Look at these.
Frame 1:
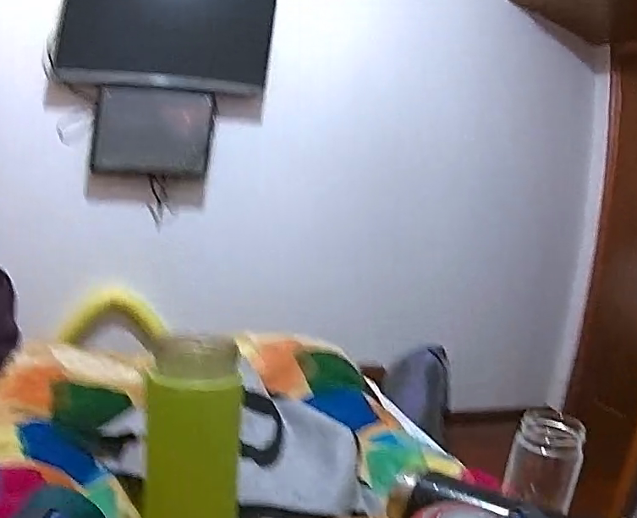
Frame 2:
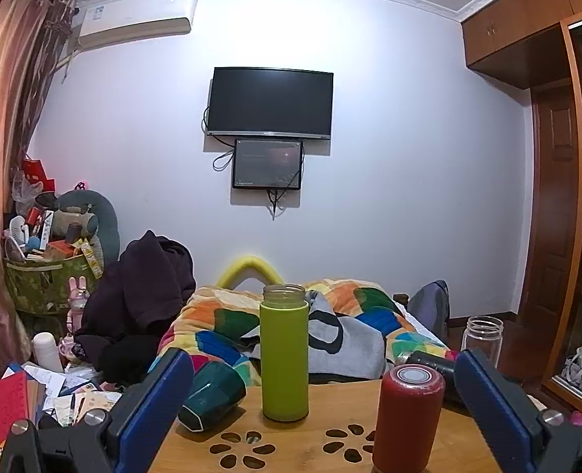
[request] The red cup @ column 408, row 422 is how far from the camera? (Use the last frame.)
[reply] Roughly 0.23 m.
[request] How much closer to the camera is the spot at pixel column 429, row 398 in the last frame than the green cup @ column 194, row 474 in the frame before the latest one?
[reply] 0.07 m.
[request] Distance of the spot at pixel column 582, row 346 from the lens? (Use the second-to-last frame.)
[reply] Roughly 2.41 m.
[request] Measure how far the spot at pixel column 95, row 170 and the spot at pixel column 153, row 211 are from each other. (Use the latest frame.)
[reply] Roughly 0.52 m.
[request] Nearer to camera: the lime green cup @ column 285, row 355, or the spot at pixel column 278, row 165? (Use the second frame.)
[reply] The lime green cup @ column 285, row 355.
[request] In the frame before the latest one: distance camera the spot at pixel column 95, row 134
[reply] Roughly 1.60 m.
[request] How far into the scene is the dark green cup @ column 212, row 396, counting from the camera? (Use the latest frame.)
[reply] Roughly 0.35 m.
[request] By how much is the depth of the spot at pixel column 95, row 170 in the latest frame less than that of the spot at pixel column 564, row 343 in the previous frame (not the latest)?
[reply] 0.78 m.
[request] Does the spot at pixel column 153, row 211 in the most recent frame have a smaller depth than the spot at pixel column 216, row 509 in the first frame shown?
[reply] No.
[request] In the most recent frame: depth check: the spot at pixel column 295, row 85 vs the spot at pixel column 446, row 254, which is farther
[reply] The spot at pixel column 446, row 254.
